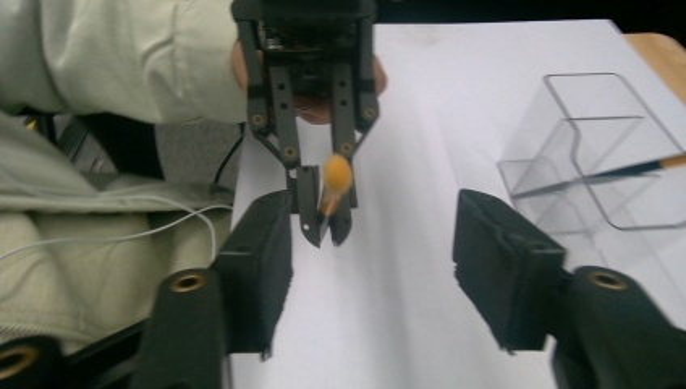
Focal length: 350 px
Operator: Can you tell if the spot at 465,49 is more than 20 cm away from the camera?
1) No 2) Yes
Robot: 2
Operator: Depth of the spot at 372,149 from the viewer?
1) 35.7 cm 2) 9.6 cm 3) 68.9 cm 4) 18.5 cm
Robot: 1
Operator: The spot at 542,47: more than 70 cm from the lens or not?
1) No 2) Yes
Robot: 1
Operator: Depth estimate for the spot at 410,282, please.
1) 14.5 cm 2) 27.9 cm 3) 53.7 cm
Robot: 2
